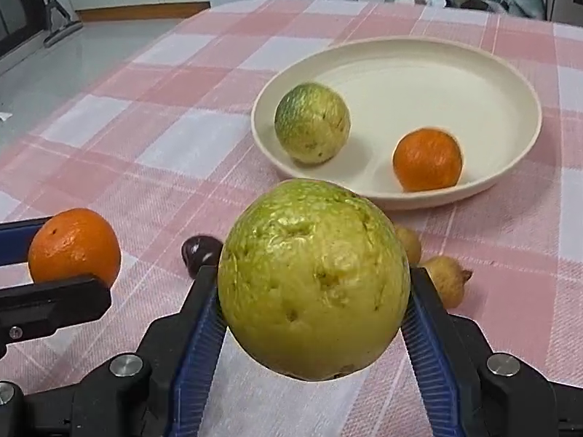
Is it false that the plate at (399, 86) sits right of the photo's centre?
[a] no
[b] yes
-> a
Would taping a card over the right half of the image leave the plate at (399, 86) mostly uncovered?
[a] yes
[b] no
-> b
